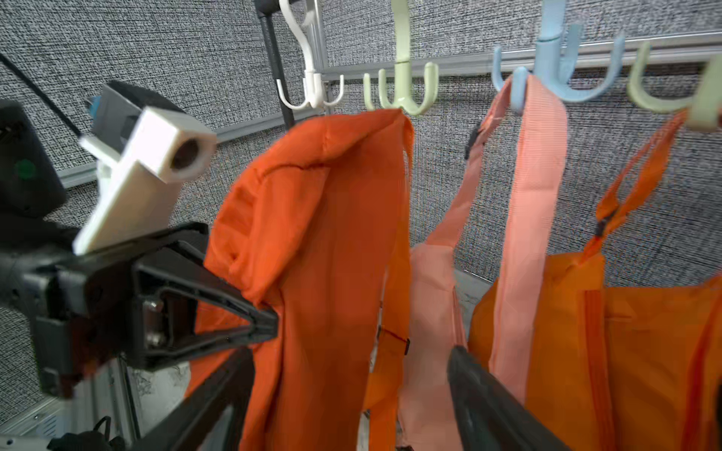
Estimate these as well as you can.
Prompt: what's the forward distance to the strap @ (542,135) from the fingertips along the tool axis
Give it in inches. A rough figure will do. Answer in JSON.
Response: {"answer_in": 5}

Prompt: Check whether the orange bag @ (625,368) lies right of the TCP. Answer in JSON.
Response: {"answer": true}

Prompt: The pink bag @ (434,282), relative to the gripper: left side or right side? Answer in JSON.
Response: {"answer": "right"}

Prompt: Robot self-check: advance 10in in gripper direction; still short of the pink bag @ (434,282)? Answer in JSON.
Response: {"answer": false}

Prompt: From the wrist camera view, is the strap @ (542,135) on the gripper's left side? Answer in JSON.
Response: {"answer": false}

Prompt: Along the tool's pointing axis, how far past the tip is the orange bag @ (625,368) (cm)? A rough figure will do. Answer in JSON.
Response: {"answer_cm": 9}

